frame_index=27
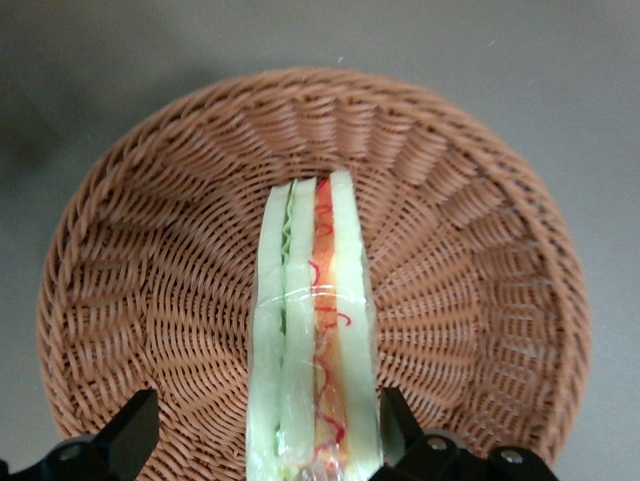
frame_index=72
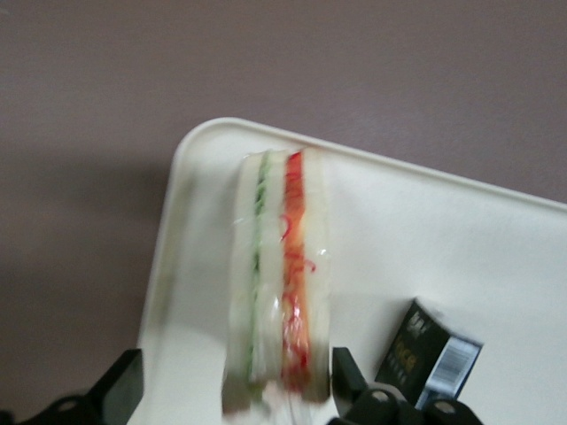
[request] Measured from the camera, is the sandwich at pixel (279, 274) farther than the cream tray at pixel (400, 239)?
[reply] No.
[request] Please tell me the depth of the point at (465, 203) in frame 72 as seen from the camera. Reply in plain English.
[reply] Roughly 24 cm from the viewpoint.
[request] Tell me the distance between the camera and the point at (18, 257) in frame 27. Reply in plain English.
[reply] Roughly 25 cm.
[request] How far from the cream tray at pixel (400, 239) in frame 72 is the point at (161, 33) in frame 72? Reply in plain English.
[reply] Best guess: 21 cm.
